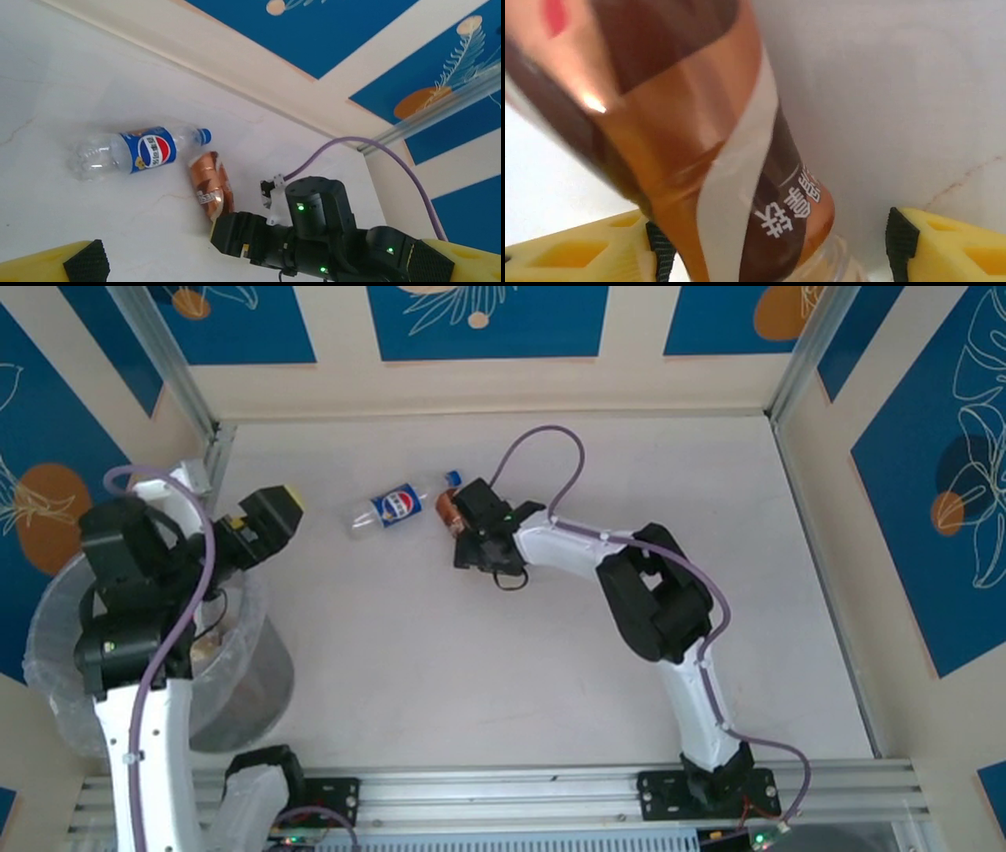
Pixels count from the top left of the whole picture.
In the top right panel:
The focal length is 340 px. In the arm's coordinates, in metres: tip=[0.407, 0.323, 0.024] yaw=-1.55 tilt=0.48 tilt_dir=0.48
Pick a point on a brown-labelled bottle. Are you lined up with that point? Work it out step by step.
Brown-labelled bottle: at (677, 68)
Going straight down, the gripper lands at: (783, 223)
Gap right in the image ≈ -0.010 m
Gap up in the image ≈ 0.040 m
Image right, in the arm's axes = (cos(yaw), sin(yaw)) = (cos(-1.55), sin(-1.55)) = (0.021, -1.000)
Image up, in the arm's axes = (-sin(yaw), cos(yaw)) = (1.000, 0.021)
Move = gap right * image right + gap up * image up = -0.010 * (0.021, -1.000) + 0.040 * (1.000, 0.021) = (0.040, 0.011) m
Goal = tip + move = (0.407, 0.323) + (0.040, 0.011) = (0.447, 0.334) m
Distance to move = sqrt(0.040^2 + 0.011^2) = 0.041 m
Lined up (within 0.02 m)? 0.041 >= 0.02, so no
